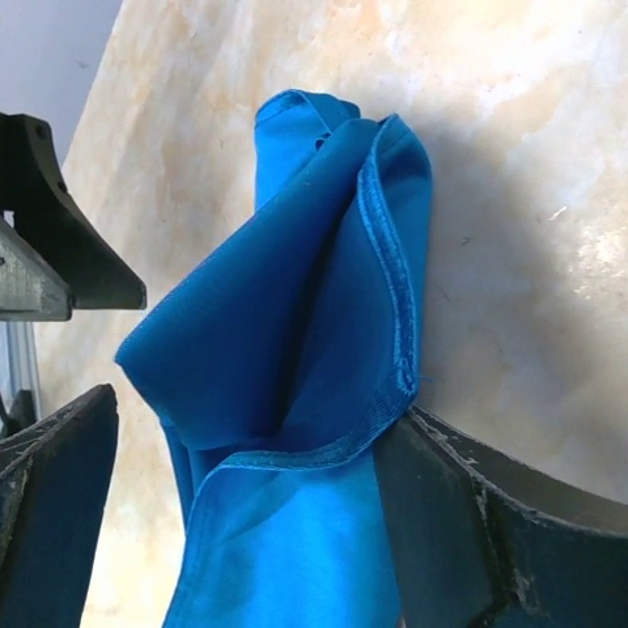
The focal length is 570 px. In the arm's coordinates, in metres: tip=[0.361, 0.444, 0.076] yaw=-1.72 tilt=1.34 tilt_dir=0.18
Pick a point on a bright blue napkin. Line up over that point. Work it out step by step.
Bright blue napkin: pixel (267, 360)
Where the gripper would land: (243, 395)
Offset right in the picture ≈ 0.003 m
Offset up in the picture ≈ 0.009 m
Picture right, in the arm's axes = (cos(yaw), sin(yaw)) = (cos(-1.72), sin(-1.72)) = (-0.149, -0.989)
Picture up, in the arm's axes = (-sin(yaw), cos(yaw)) = (0.989, -0.149)
Move = offset right × picture right + offset up × picture up = 0.003 × (-0.149, -0.989) + 0.009 × (0.989, -0.149) = (0.008, -0.004) m
Goal = tip + move = (0.361, 0.444) + (0.008, -0.004) = (0.369, 0.440) m
Distance to move = √(0.008² + (-0.004)²) = 0.009 m
Lined up before moving (within 0.02 m)? 0.009 < 0.02, so yes
